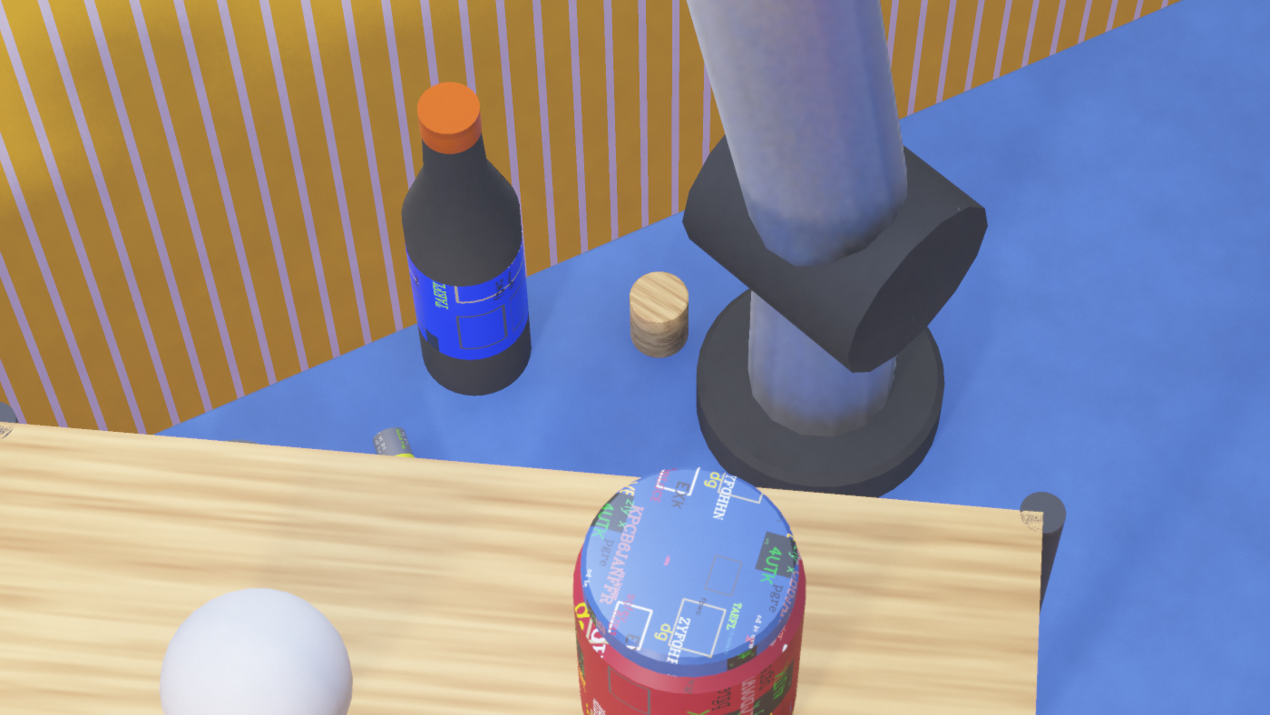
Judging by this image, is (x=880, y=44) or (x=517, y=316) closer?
(x=880, y=44)

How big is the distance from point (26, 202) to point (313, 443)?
1.567ft

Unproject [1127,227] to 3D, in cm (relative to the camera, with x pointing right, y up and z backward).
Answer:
(27.5, 7.3, -160.6)

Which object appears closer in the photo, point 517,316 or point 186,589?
point 186,589

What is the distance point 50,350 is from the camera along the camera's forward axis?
2.09 m

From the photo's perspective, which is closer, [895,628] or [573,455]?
[895,628]

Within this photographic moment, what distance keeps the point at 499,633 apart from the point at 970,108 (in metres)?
0.61

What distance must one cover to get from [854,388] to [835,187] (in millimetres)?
220

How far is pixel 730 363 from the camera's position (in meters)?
1.53

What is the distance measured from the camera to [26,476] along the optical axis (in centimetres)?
117.9

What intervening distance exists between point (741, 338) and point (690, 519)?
1.657 feet

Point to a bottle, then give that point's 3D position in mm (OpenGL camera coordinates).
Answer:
(464, 251), at (-85, 53, -1433)

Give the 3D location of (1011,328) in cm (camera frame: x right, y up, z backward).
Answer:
(20.6, 1.6, -157.5)

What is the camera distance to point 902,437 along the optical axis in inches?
59.16

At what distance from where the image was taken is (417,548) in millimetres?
1161

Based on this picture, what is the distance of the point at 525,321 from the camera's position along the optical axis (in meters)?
1.53

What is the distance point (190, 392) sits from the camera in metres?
2.23

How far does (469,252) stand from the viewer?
1.43 meters
